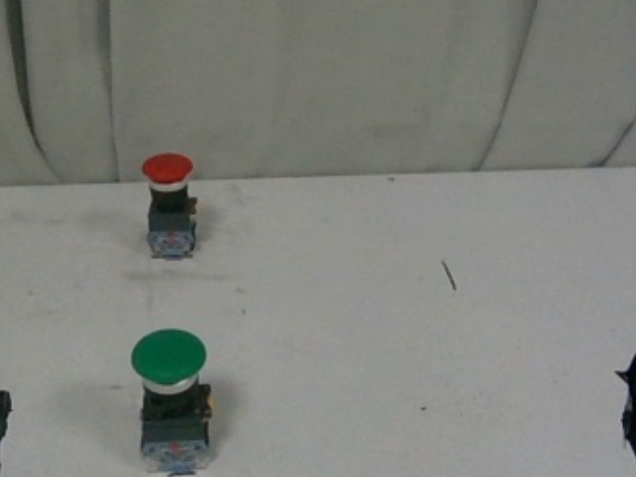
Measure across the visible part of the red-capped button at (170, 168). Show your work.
Physical size ≈ 3.7 cm
Opposite edges: (142, 168), (192, 168)
Size in pixels = 192 - 142 = 50 px
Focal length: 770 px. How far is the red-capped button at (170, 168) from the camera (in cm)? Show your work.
Distance = focal length * physical size / size in pixels = 770 * 3.7 / 50 = 57.0 cm
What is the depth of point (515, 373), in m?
0.483
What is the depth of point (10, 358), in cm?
50.9
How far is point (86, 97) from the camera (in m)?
0.653
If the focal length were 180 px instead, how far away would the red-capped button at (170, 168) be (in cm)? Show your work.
Distance = focal length * physical size / size in pixels = 180 * 3.7 / 50 = 13.3 cm
